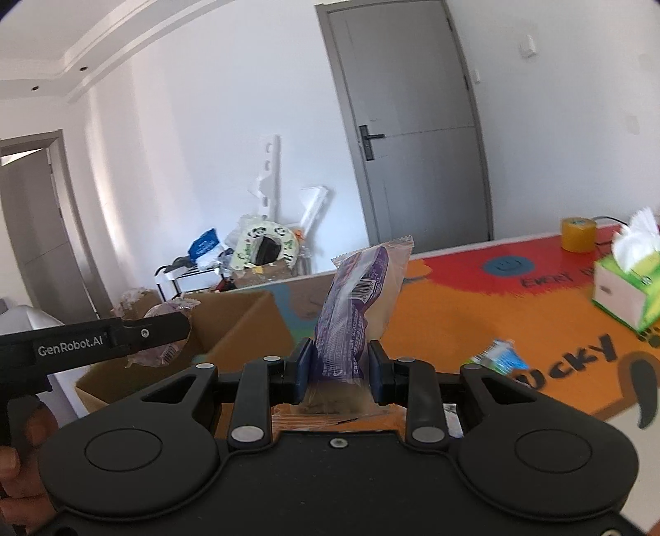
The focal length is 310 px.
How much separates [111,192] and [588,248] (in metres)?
2.92

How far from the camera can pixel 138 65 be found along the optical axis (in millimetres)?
1607

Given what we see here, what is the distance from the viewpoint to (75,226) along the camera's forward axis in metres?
1.92

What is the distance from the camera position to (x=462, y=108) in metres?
1.64

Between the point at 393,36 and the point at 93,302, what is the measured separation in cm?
320.7

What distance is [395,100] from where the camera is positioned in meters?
1.67

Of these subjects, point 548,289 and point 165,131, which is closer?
point 548,289

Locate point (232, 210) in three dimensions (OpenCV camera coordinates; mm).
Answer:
(-727, -423, 2006)

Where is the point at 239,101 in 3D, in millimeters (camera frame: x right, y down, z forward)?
(-656, -1125, 1729)

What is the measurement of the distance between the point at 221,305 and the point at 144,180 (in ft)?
7.38

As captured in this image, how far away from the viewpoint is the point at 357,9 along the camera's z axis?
1444mm

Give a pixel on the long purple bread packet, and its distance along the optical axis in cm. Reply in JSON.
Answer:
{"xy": [355, 313], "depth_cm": 13.5}

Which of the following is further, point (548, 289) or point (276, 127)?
point (276, 127)

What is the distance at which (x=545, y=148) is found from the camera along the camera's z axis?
1.01 metres

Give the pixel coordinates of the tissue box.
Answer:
(627, 289)

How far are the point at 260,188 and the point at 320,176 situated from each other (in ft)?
1.27

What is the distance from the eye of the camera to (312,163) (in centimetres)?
185.8

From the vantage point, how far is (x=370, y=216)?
6.395 feet

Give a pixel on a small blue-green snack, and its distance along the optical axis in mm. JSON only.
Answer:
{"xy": [499, 359], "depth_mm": 248}

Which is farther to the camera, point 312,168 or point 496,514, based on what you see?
point 312,168
